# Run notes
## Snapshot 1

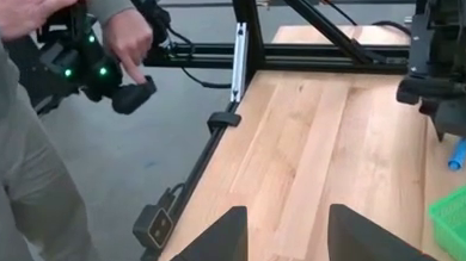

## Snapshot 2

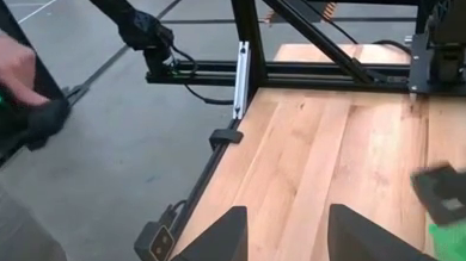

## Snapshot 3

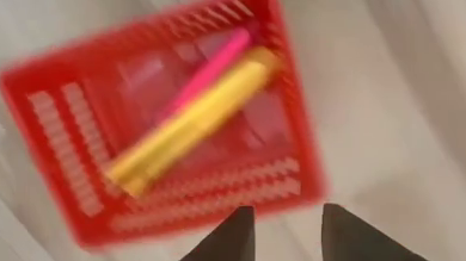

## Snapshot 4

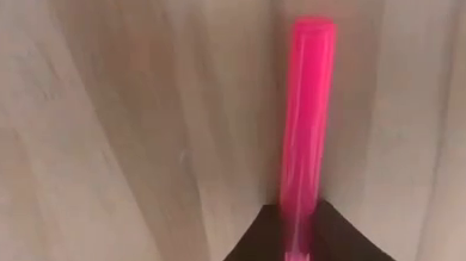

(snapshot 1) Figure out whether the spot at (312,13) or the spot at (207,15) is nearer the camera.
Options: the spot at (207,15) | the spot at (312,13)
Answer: the spot at (312,13)
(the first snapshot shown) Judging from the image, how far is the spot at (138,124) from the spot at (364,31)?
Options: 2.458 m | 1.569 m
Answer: 1.569 m
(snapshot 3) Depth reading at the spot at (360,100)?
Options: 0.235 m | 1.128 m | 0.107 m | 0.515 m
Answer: 0.235 m
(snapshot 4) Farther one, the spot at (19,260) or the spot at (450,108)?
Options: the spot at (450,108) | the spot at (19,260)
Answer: the spot at (19,260)
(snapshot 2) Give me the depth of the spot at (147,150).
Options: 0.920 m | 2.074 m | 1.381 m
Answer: 2.074 m
